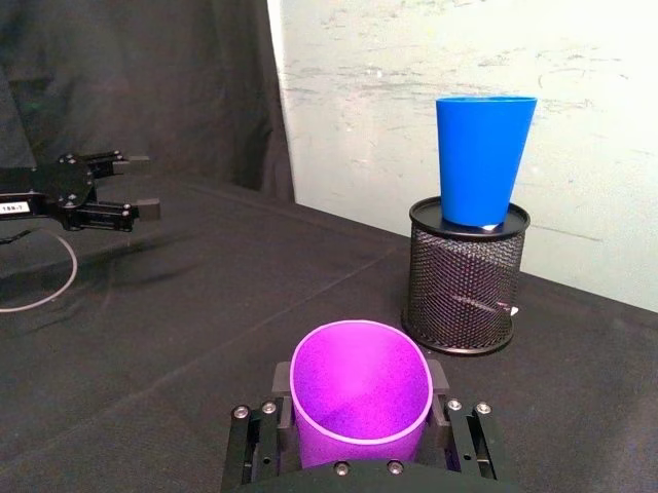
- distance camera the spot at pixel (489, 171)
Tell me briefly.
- 25.9 centimetres or so.
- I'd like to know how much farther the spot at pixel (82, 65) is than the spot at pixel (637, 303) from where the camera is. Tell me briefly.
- I'd say 13.8 centimetres.
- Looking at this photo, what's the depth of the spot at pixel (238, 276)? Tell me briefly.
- 43.2 centimetres.
